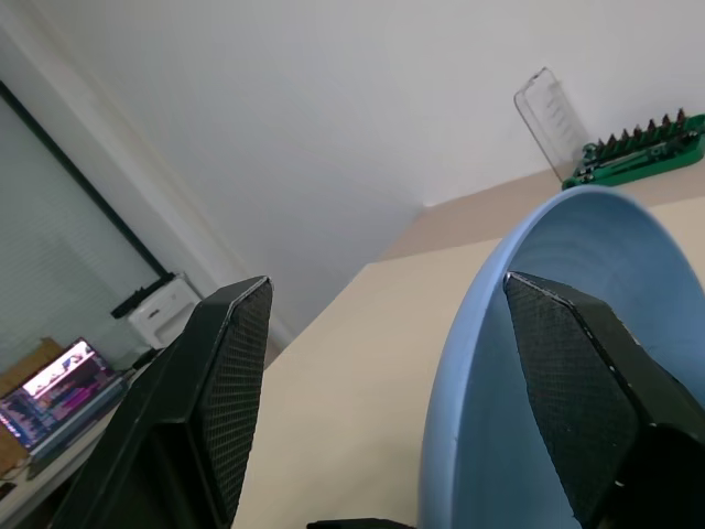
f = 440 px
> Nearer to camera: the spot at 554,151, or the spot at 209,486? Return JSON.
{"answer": "spot at 209,486"}
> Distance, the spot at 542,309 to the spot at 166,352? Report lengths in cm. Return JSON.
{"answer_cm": 6.8}
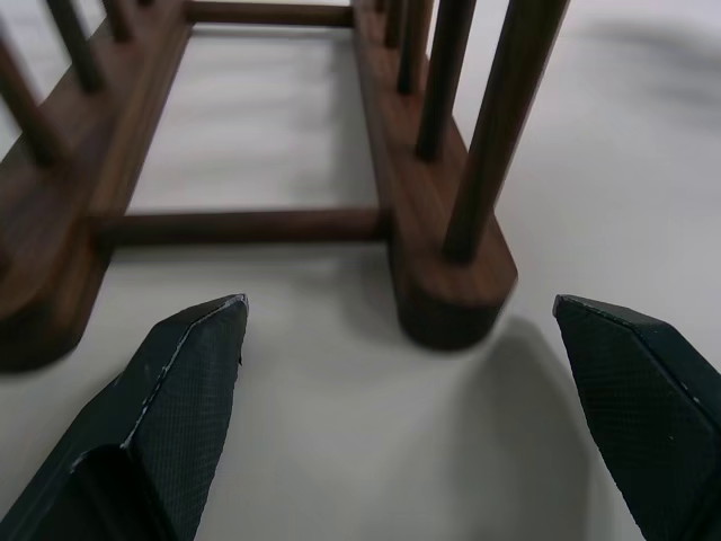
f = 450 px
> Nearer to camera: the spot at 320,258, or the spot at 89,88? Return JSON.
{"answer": "spot at 320,258"}
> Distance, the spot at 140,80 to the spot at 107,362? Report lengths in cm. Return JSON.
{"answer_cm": 10.0}
